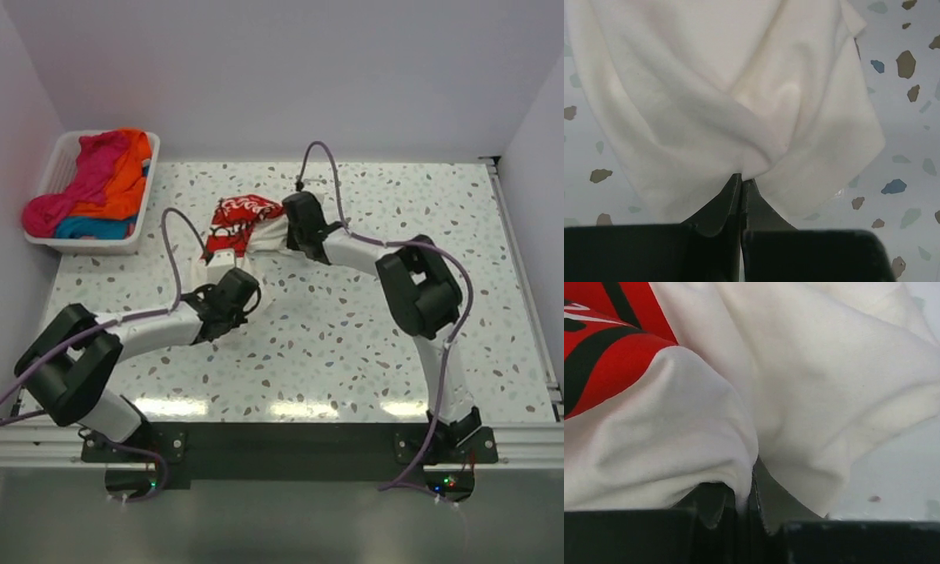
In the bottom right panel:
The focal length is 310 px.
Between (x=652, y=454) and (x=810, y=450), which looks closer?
(x=652, y=454)

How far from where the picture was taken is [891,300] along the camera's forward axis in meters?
0.137

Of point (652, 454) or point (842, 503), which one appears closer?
point (652, 454)

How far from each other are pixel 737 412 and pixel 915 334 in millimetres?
87

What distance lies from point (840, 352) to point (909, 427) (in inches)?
1.91

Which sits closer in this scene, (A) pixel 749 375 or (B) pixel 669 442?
(B) pixel 669 442

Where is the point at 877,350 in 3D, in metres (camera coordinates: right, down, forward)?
(0.054, -0.031, 0.132)

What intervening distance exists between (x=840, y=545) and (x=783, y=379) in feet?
0.384

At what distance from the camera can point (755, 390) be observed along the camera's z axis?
0.481 feet

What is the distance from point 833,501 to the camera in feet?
0.489

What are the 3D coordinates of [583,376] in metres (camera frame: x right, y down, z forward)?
(-0.051, -0.014, 0.092)

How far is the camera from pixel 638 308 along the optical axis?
13.4cm

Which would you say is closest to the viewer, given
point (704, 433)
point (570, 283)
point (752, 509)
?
point (752, 509)

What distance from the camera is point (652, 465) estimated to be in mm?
95

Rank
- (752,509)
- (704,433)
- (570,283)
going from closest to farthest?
(752,509)
(704,433)
(570,283)

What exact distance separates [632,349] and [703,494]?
5.0cm

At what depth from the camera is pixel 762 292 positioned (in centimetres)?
13.7

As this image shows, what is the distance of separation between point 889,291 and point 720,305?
0.249 ft

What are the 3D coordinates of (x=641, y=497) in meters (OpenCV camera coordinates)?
(-0.035, 0.024, 0.097)

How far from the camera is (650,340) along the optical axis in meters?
0.099

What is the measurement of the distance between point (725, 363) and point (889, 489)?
0.098m

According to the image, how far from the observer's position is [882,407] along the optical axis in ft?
0.456

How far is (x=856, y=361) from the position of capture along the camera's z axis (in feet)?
0.442
